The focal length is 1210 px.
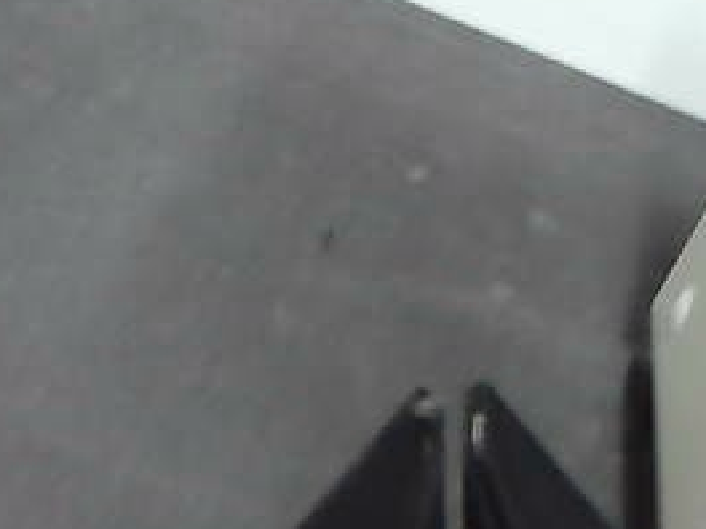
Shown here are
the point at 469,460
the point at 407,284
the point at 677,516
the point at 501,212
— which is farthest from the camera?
the point at 501,212

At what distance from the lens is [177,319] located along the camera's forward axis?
43.7 cm

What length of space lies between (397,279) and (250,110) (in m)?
0.123

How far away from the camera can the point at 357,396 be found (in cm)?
43.5

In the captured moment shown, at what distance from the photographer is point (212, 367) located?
42.4cm

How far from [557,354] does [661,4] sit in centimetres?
29.6

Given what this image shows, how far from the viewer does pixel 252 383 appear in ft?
1.392

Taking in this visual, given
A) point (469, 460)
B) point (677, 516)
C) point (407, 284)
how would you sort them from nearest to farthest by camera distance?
point (469, 460)
point (677, 516)
point (407, 284)

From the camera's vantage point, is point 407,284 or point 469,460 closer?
point 469,460

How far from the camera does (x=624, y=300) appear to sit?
54.1 cm

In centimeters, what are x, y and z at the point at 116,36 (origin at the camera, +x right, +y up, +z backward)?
(-11.2, 10.9, -58.1)

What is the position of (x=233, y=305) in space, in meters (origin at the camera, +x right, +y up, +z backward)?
(-0.043, -0.015, -0.454)

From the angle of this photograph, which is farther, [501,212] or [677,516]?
[501,212]

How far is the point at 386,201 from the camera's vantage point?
543 mm

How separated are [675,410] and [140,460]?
0.175m

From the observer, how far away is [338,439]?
417mm

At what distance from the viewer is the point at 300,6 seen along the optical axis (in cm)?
67.7

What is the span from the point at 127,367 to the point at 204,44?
0.242m

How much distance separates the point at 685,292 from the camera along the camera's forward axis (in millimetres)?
446

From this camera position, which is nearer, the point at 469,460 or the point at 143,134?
the point at 469,460

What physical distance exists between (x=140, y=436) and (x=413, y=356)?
0.115 m

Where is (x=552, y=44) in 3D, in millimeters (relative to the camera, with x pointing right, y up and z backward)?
(121, 134, -725)

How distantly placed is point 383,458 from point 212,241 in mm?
377
